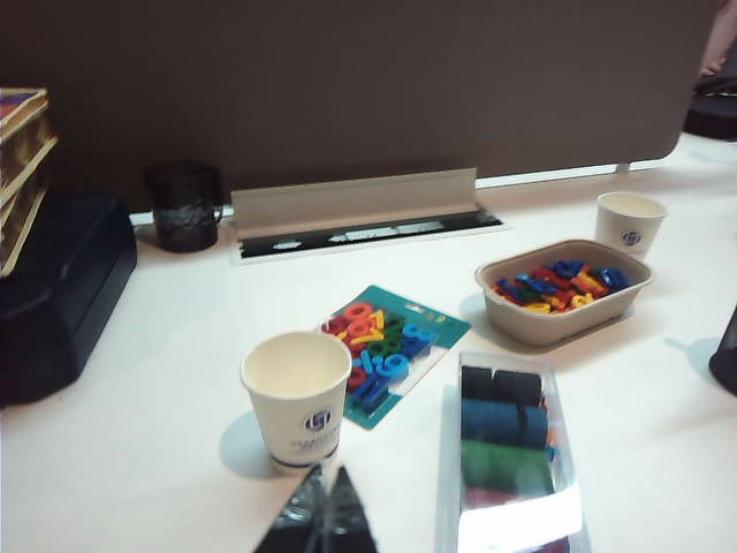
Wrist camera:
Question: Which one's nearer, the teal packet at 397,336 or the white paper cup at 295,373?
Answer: white paper cup

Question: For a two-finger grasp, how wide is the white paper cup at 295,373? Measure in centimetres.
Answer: 6.5

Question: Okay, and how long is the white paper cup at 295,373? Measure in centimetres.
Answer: 9.3

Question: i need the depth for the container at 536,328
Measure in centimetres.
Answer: 48.8

